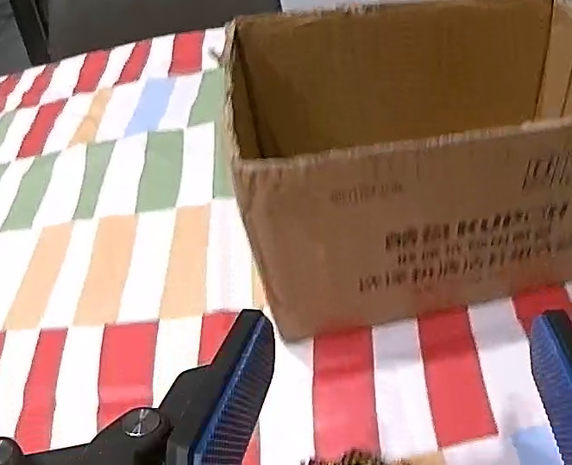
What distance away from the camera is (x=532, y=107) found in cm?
38.2

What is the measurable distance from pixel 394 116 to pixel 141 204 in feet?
0.738

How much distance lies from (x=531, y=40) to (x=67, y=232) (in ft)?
1.338

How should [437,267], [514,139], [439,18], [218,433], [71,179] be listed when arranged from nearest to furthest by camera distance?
1. [218,433]
2. [514,139]
3. [437,267]
4. [439,18]
5. [71,179]

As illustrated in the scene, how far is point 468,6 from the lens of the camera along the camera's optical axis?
31.6 centimetres

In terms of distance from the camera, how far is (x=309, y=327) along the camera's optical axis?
1.059 feet

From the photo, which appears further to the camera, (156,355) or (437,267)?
(156,355)

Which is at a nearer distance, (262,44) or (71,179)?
(262,44)

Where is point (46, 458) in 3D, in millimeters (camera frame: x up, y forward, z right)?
(-41, 84, -45)

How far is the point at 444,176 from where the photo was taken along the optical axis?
23.4cm

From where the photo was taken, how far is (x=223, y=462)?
0.090 meters

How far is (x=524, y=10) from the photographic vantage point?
0.318m

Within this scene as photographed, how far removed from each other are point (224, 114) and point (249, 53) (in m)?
0.105

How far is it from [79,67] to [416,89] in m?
0.492

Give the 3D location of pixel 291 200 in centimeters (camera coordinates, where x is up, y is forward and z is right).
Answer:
(1.4, 23.8, 0.2)

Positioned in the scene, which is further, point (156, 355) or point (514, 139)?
point (156, 355)

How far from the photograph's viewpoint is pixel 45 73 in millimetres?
664

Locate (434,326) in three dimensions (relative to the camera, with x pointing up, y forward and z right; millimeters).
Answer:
(-61, 325, 92)

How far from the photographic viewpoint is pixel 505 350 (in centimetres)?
30.4

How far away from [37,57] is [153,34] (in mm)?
1103

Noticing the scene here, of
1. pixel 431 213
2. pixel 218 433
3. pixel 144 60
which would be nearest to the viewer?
pixel 218 433

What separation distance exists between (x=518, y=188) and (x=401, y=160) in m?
0.068

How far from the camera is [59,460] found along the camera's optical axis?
0.274 ft
